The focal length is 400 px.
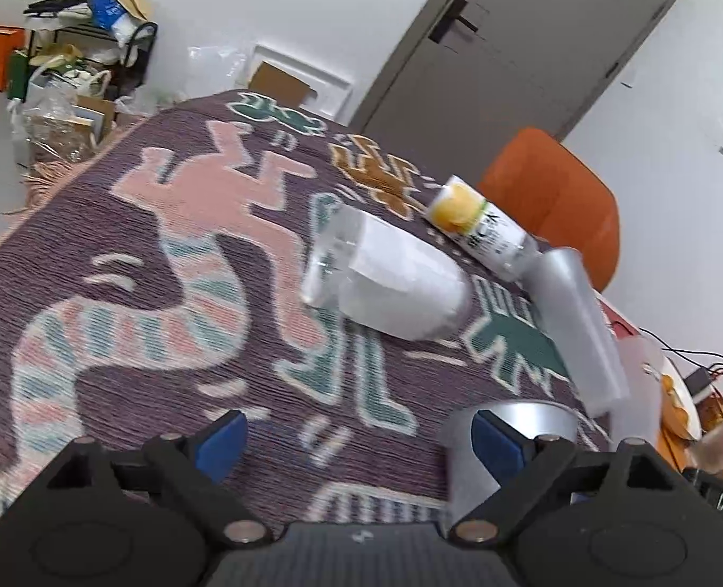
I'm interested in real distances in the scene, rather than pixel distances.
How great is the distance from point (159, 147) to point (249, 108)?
162 millimetres

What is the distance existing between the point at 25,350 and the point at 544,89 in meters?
1.828

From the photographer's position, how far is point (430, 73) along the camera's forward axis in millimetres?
1412

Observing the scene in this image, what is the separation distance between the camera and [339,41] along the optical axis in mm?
1338

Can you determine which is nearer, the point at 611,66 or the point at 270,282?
the point at 270,282

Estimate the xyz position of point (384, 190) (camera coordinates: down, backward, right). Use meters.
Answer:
(-0.111, -0.418, 0.025)

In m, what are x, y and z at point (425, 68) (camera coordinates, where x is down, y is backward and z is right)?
(-0.911, -1.397, 0.253)

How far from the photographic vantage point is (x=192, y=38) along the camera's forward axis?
4.162 feet

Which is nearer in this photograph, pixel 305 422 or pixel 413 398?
pixel 305 422

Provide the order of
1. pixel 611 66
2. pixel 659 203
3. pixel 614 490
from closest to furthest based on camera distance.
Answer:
1. pixel 614 490
2. pixel 659 203
3. pixel 611 66

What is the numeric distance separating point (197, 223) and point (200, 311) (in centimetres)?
7.4

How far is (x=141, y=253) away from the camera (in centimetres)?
21.0

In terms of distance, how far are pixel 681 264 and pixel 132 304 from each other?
4.072 feet

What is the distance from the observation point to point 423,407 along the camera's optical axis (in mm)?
244

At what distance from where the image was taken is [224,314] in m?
0.214

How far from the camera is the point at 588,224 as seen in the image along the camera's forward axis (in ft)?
2.734

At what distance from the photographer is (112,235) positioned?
0.674 feet

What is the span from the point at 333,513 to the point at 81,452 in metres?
0.128

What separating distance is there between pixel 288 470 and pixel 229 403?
0.141 ft

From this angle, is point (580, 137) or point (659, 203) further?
point (580, 137)

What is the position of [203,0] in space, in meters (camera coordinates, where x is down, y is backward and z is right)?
(-1.188, -1.164, -0.623)

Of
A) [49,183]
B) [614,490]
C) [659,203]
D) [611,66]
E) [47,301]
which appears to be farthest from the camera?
[611,66]

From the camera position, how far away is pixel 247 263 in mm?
247
